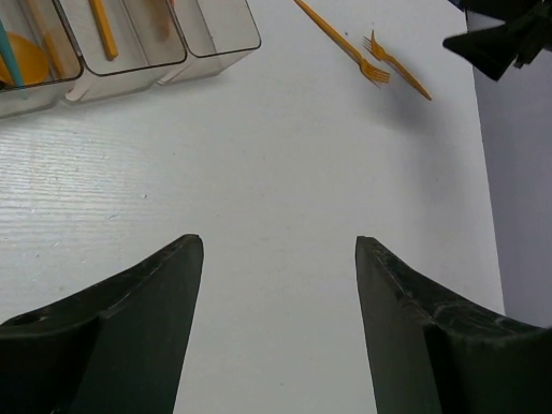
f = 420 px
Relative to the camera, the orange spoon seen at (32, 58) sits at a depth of 294mm.
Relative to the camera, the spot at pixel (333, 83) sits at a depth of 517mm.
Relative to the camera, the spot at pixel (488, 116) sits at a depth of 847mm.
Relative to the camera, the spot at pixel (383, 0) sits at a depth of 620mm.
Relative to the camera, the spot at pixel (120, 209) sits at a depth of 331mm.
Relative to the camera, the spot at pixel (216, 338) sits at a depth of 368mm.
